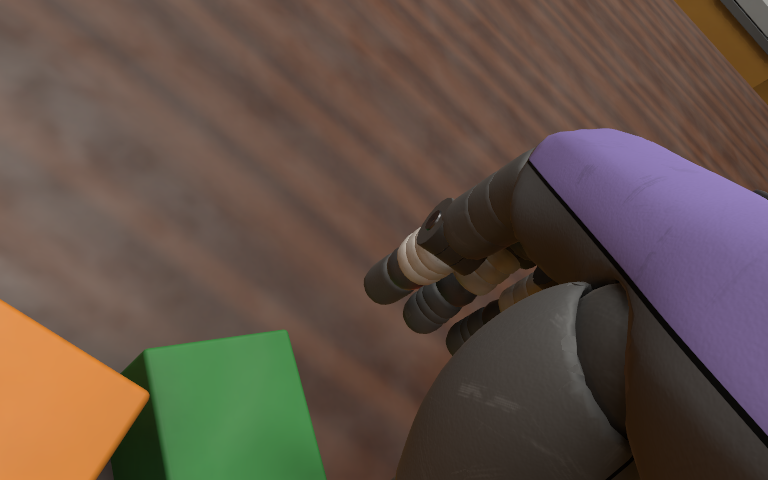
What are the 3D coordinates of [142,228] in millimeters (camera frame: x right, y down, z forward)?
(-119, -6, 303)

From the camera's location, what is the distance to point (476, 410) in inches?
3.33

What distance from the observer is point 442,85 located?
525 mm

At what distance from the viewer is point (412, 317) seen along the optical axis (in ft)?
0.65

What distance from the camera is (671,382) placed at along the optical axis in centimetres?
6.4

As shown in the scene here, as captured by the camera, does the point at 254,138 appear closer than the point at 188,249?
No

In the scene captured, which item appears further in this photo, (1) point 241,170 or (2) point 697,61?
(2) point 697,61

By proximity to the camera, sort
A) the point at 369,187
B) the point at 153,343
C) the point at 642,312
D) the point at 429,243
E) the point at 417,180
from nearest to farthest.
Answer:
the point at 642,312
the point at 429,243
the point at 153,343
the point at 369,187
the point at 417,180

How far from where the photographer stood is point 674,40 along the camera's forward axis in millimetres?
1011

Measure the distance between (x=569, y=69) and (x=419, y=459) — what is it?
68.2cm

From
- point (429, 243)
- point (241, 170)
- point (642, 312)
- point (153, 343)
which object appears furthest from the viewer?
point (241, 170)

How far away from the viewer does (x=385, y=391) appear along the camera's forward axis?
1.139 feet

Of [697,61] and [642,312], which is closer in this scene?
[642,312]

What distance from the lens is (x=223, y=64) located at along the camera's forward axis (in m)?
0.38

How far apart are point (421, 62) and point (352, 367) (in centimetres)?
29.0

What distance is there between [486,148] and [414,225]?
13.7 centimetres

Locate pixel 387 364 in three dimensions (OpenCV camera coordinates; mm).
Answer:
(2, 72, 356)

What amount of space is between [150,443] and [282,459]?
4.7cm

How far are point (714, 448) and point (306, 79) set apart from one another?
0.40m

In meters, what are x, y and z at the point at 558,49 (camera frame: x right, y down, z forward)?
(0.201, -0.220, 0.708)

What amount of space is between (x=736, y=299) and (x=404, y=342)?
31.4cm

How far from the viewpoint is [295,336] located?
1.075 feet

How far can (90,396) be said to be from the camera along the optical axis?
0.519 feet
